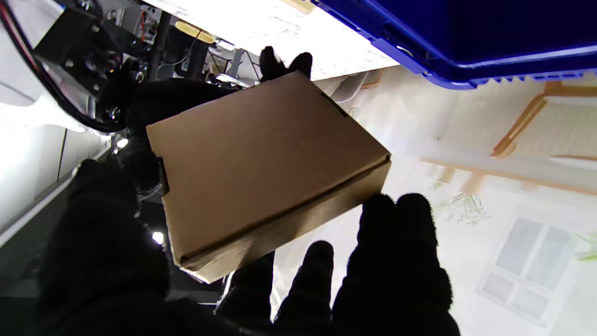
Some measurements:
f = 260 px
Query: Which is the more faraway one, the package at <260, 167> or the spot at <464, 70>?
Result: It would be the spot at <464, 70>.
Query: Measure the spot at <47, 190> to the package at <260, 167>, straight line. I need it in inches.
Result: Around 187.6 in, point to point.
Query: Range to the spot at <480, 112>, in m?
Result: I'd say 0.567 m.
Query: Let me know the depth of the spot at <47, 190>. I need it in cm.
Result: 346.6 cm or so.
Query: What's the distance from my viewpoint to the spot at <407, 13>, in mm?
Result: The spot at <407, 13> sits about 221 mm away.
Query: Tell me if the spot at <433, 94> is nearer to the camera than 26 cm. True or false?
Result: false
